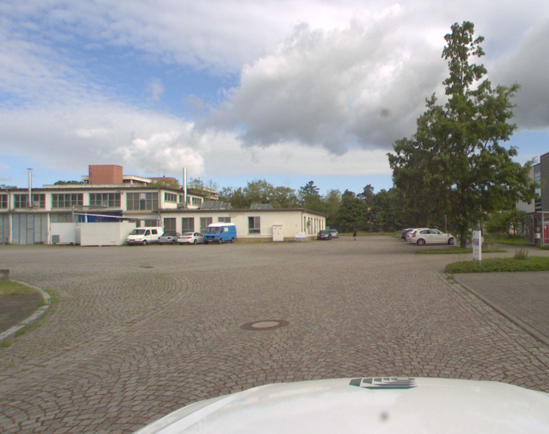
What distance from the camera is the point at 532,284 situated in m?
8.57

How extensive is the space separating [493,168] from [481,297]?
14.5m

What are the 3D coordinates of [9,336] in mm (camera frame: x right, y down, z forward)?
(-3790, 1782, 7201)

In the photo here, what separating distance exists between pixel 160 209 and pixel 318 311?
52931 mm

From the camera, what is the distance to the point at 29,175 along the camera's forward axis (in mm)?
61924

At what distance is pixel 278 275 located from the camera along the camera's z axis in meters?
13.9

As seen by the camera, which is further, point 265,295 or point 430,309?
point 265,295

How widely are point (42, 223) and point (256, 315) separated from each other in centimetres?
6191

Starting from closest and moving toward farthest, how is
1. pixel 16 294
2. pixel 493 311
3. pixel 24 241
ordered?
pixel 493 311 → pixel 16 294 → pixel 24 241

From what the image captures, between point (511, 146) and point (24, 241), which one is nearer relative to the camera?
point (511, 146)

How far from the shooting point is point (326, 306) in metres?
7.89

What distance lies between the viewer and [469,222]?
21211 millimetres

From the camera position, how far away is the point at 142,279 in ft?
50.3

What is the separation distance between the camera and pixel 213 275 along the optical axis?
50.4 ft

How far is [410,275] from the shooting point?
12.1 metres

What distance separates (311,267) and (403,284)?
645 centimetres

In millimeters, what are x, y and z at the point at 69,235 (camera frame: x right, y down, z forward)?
(-23283, 2314, 55841)

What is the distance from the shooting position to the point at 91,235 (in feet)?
170

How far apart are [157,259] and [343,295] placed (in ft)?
58.7

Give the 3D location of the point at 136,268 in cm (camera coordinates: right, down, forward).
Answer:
(-597, 237, 2071)

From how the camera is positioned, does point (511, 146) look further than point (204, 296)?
Yes

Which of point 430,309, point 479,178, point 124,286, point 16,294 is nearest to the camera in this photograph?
point 430,309

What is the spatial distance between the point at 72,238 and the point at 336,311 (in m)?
54.0
